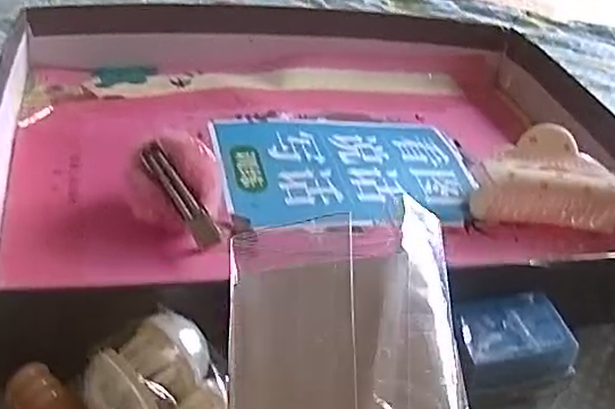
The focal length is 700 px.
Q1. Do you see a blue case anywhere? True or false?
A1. True.

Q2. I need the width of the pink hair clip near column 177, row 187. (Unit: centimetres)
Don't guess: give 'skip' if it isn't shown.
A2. 3.6

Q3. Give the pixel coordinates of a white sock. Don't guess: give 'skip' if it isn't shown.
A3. skip

